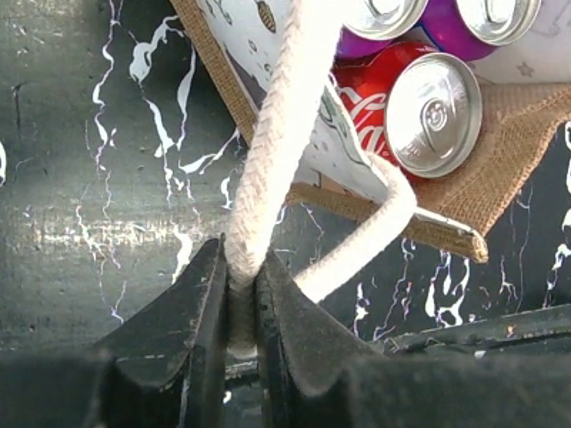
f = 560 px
Query: whats closer to the camera point [229, 287] or point [528, 248]
Result: point [229, 287]
Query: For the log: distance between point [511, 246] and point [528, 248]?
Result: approximately 0.8 inches
Query: Depth-wise, which is further back, point [346, 136] or point [388, 307]?
Result: point [388, 307]
Query: How far do you reckon point [327, 308] is from point [388, 307]?
Result: approximately 2.1 inches
Query: Determine whether point [327, 308] or point [511, 246] is closer to the camera.
Result: point [327, 308]
Query: Depth of point [401, 266] from the viewer?
Result: approximately 16.0 inches
